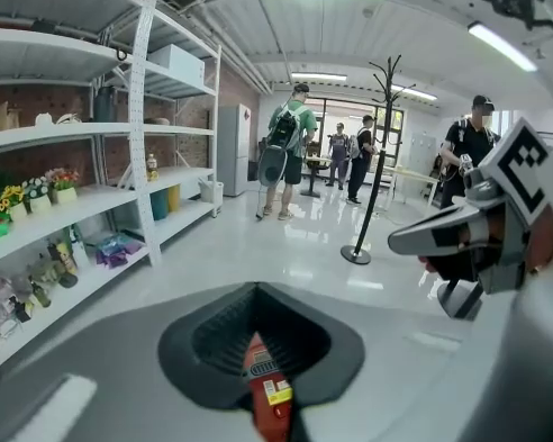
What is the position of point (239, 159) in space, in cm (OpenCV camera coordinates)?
(-56.1, -96.3, 249.0)

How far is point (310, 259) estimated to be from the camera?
1.430 metres

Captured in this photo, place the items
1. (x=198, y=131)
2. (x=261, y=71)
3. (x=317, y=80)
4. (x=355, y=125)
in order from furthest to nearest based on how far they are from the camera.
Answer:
(x=355, y=125) > (x=317, y=80) > (x=261, y=71) > (x=198, y=131)

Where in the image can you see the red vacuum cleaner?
(269, 394)

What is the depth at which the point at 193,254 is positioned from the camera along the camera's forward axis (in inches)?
50.34

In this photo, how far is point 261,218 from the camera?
6.763 ft

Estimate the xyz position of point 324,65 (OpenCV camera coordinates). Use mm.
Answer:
(1127, -3308, 2805)

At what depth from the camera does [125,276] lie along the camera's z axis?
89.9cm

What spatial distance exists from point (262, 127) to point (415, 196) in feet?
16.613

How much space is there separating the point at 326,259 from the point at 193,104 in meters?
2.509

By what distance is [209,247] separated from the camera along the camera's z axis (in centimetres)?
139.6

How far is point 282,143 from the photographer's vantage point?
1726 millimetres

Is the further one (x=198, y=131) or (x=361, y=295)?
(x=198, y=131)

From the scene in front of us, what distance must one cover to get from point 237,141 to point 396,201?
3690 millimetres

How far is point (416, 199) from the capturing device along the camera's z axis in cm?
413.4

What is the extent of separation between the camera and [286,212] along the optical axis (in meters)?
2.186

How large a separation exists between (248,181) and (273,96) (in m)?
2.880

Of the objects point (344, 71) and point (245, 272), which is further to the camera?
point (344, 71)
